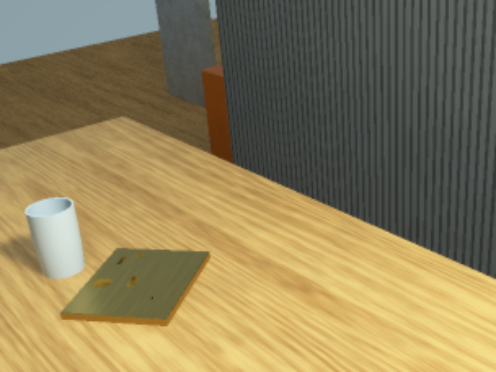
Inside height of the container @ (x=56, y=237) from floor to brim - 6.9 cm
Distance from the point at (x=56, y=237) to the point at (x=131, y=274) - 9.1 cm
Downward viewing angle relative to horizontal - 22 degrees
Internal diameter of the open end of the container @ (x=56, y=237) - 4.8 cm
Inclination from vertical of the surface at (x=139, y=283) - 86 degrees
